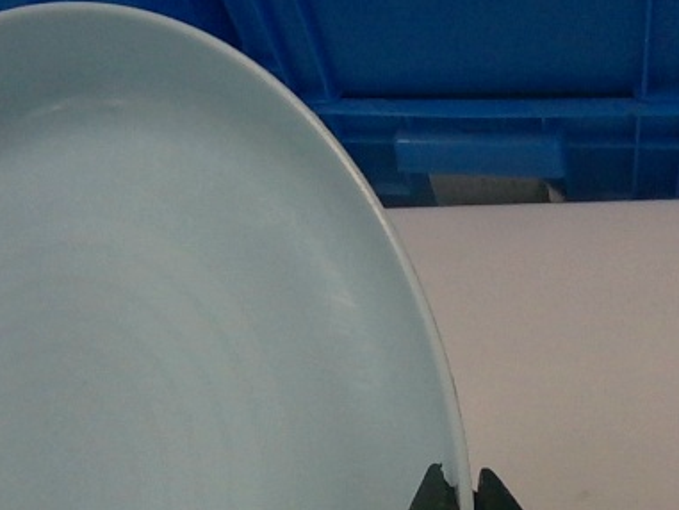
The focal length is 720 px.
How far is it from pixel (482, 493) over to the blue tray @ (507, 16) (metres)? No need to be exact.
Pixel (482, 493) and the blue tray @ (507, 16) are 0.34 metres apart.

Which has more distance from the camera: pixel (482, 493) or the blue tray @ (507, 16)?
Checking the blue tray @ (507, 16) against pixel (482, 493), the farther from the camera turns out to be the blue tray @ (507, 16).

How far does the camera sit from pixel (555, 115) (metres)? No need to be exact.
The photo places pixel (555, 115) at a depth of 0.40 metres.

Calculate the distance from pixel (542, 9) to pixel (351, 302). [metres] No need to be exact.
In the real scene, pixel (542, 9) and pixel (351, 302) are separated by 0.30 metres, point to point.

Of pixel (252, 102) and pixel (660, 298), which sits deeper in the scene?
As for pixel (252, 102) and pixel (660, 298), the farther away is pixel (660, 298).

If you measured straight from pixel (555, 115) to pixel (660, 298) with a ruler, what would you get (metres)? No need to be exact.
The 3D distance between pixel (555, 115) and pixel (660, 298) comes to 0.12 metres.

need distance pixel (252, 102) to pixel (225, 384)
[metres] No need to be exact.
The estimated distance from pixel (225, 384) to pixel (252, 102) is 0.05 metres.

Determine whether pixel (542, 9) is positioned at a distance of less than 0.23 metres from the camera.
Nope.

